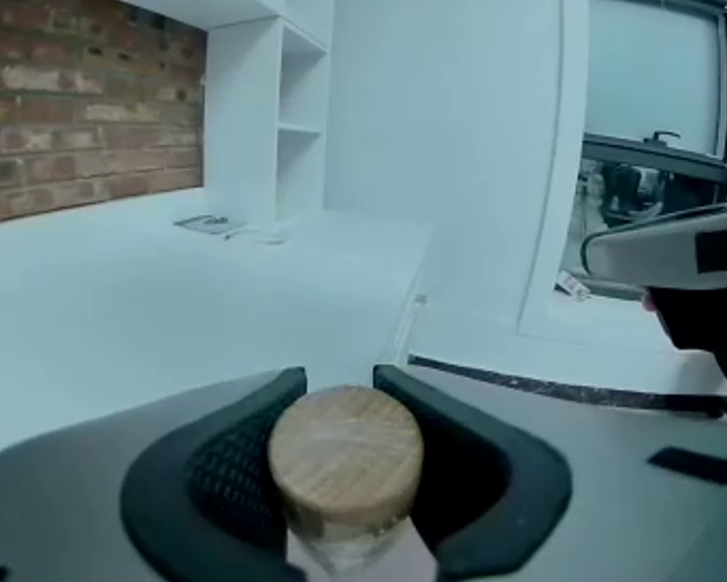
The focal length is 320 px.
Estimate how far from the lens the spot at <538, 216> is.
a: 107.7 cm
b: 63.0 cm
c: 36.8 cm
d: 184.2 cm
a
Depth of the spot at <220, 128> from the viewer?
a: 96.9 cm
b: 66.1 cm
c: 45.0 cm
b
Give me the range from the camera to the spot at <489, 256>.
a: 190.9 cm
b: 116.7 cm
b
